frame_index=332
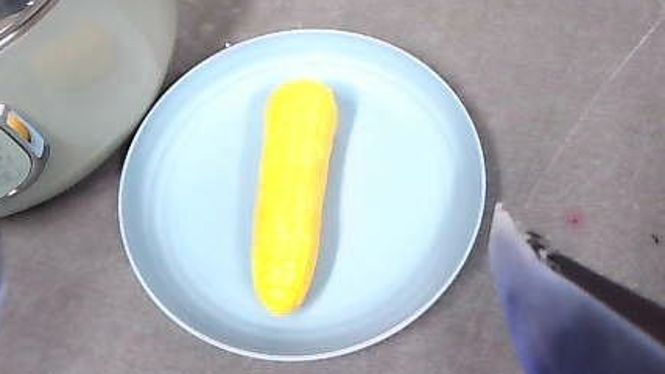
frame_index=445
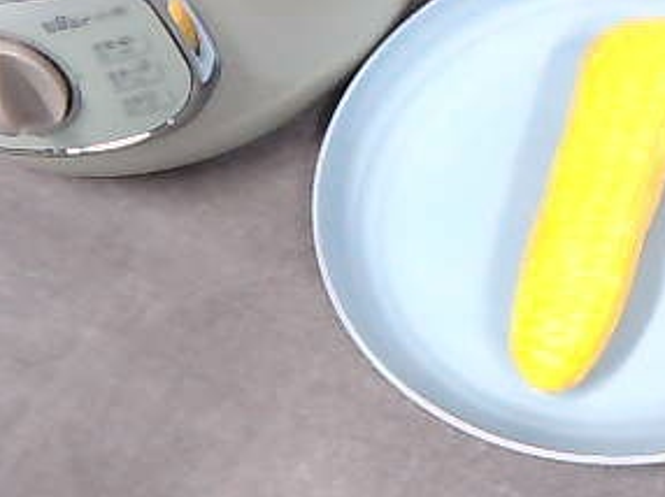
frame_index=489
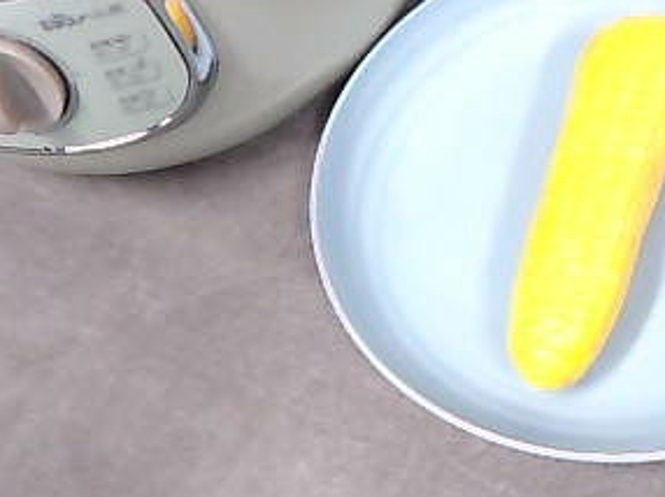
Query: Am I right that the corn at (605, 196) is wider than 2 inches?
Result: Nope
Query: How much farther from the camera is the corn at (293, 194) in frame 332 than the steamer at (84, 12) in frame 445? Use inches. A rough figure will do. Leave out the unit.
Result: 2
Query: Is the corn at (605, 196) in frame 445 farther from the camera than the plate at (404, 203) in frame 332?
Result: Nope
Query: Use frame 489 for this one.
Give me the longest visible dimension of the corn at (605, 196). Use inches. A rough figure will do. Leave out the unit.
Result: 5
